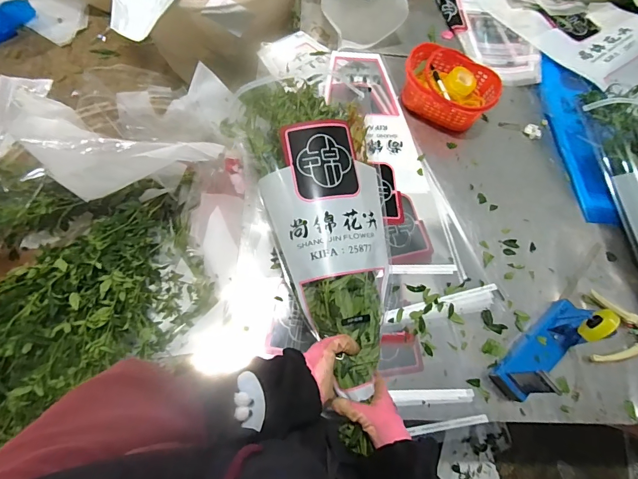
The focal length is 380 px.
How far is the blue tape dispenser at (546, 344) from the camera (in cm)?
63.6
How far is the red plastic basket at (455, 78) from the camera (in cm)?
83.0
